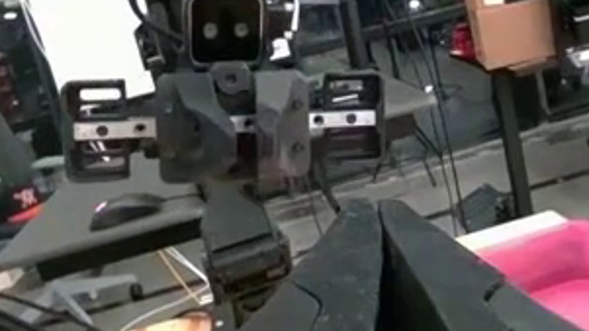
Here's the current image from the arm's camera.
Question: how about pixel (310, 281), is it farther than 10 centimetres from the camera
Answer: no

Question: how about pixel (96, 145), is it farther than 20 centimetres from the camera
Answer: yes

Question: how about pixel (531, 114), is it farther than 510 centimetres from the camera
Answer: no

Question: how about pixel (38, 106), is it farther than 200 centimetres from the camera
Answer: yes

Question: how about pixel (157, 200), is it farther than 50 centimetres from the camera
Answer: yes

Question: how about pixel (572, 177), is it farther than 220 centimetres from the camera
Answer: yes

